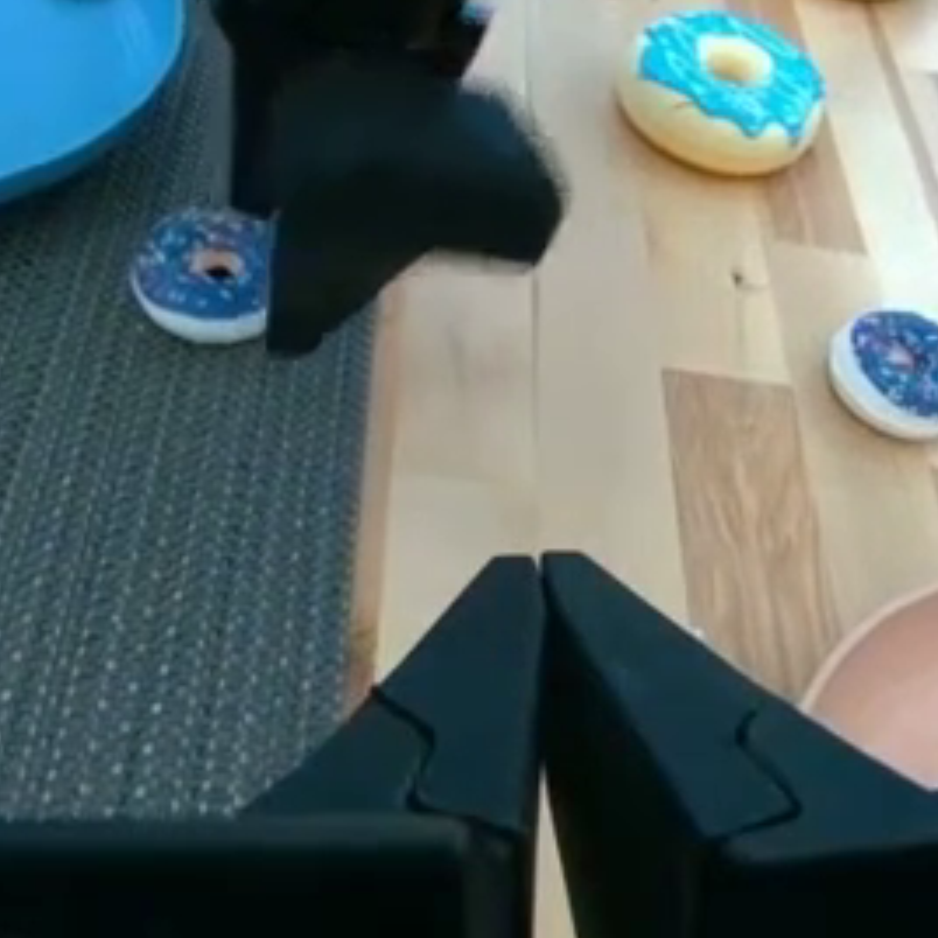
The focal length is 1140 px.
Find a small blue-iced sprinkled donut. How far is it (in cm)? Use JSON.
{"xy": [719, 82], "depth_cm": 45.0}
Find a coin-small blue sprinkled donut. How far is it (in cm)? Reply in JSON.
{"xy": [904, 372], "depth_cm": 38.2}
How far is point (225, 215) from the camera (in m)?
0.372
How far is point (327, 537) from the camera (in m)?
0.317
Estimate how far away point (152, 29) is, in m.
0.408
